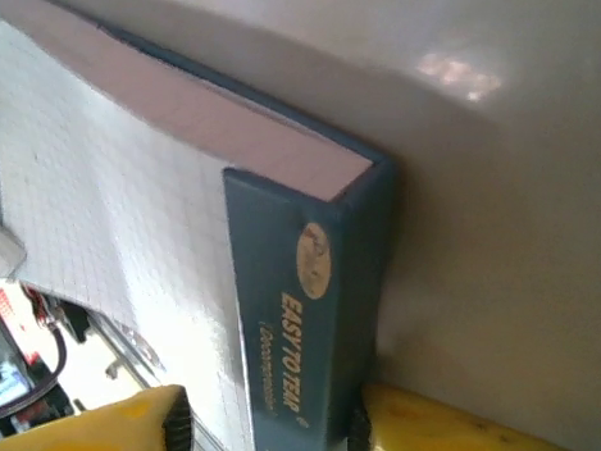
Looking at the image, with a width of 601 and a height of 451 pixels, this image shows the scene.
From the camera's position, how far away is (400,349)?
81 millimetres

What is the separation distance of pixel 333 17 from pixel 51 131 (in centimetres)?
7.8

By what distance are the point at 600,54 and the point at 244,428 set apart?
0.094 metres

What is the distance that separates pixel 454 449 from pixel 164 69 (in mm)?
72

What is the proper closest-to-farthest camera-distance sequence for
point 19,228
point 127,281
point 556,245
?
point 556,245
point 127,281
point 19,228

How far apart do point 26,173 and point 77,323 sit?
195mm

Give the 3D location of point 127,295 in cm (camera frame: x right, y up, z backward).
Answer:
(-4.4, -1.8, -12.7)

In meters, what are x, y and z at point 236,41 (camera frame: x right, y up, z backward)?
(-0.009, 0.027, -0.072)

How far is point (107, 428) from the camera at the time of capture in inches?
2.79

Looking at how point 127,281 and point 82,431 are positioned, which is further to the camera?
point 127,281

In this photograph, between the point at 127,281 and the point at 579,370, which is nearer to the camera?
the point at 579,370

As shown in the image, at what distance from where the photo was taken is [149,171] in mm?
81

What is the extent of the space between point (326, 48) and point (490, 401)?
53mm

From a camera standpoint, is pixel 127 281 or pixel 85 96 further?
pixel 127 281

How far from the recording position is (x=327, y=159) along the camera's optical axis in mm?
60

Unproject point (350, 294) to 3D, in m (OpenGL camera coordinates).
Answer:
(0.006, -0.009, -0.065)

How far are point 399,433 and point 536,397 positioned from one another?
19mm

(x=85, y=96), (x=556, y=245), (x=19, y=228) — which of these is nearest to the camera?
(x=556, y=245)

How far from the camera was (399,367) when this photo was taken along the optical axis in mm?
84

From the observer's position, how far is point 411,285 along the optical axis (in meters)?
0.072

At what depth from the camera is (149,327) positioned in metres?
0.125

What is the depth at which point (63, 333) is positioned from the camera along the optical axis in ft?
1.238

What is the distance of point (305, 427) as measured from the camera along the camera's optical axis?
8.4cm
